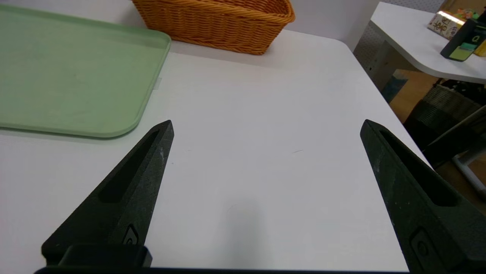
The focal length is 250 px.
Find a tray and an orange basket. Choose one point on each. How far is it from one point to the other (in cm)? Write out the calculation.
Tray: at (68, 72), depth ≈ 33.6 cm
Orange basket: at (216, 23), depth ≈ 41.8 cm
Gap across the image ≈ 22.1 cm
Depth gap = 41.8 − 33.6 = 8.2 cm
Total distance = √(gap across the image² + depth gap²) = √(22.1² + 8.2²) = 23.6 cm
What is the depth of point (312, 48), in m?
0.55
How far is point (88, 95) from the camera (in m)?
0.31
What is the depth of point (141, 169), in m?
0.09
